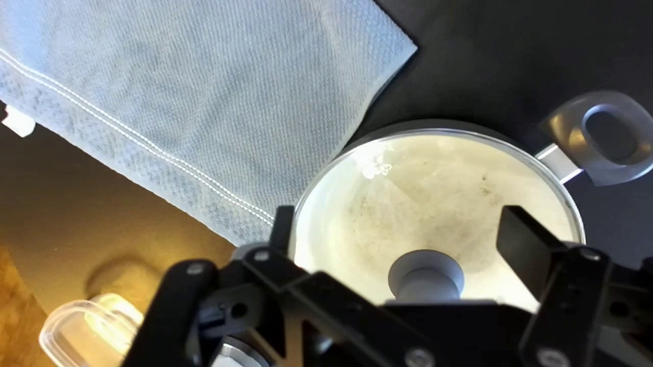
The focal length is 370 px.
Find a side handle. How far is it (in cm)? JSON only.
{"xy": [611, 137], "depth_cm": 28.7}
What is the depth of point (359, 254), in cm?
45.6
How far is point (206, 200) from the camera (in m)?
0.459
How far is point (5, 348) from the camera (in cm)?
174.2
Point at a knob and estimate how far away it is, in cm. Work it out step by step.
Location: (428, 275)
Edges: (388, 276), (463, 276)
Span in pixels = 463 - 388 = 75 px
Actual span: about 6.4 cm
Depth = focal length * actual span / span in pixels = 370 * 6.4 / 75 = 31.6 cm
